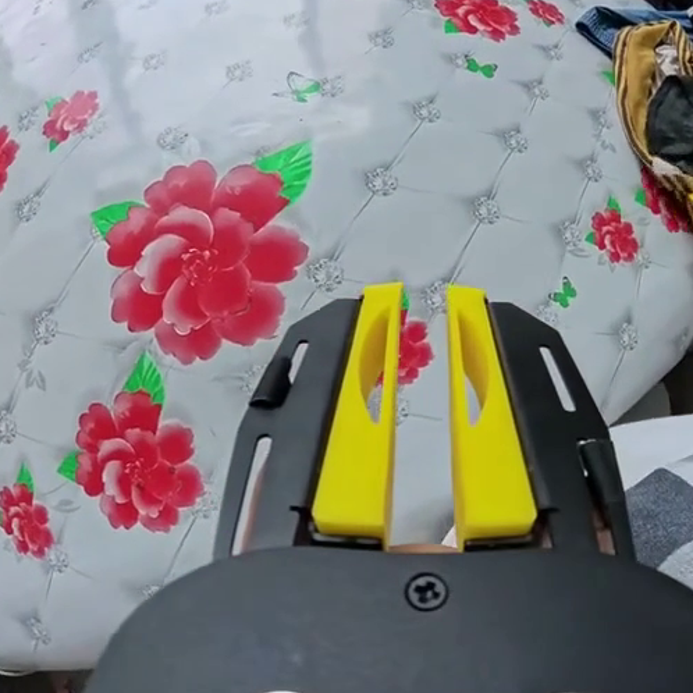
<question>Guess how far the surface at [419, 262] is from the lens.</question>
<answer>32.8cm.</answer>
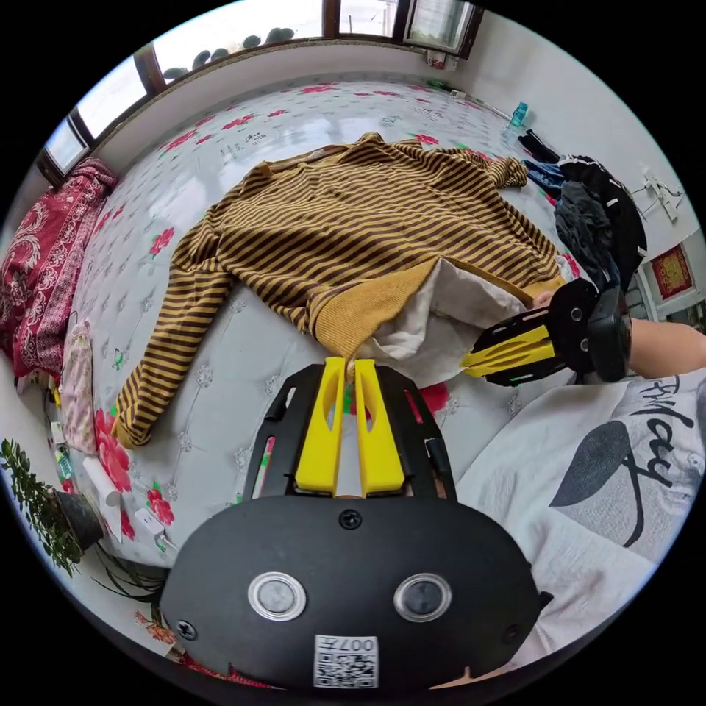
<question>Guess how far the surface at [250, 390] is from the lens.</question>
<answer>23.5cm.</answer>
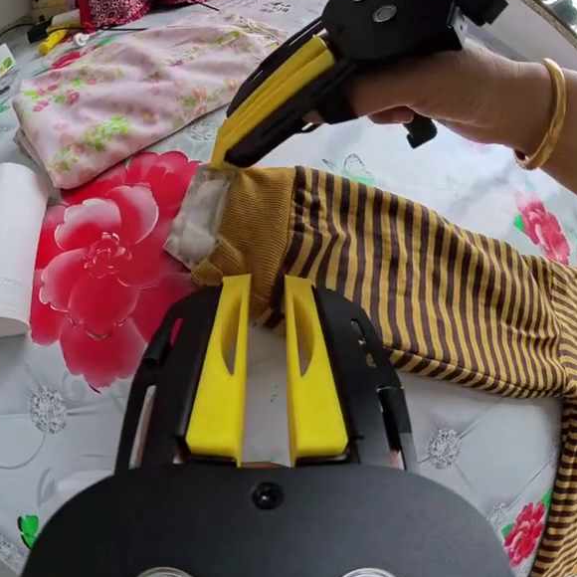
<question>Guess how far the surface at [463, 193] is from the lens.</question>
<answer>26.6cm.</answer>
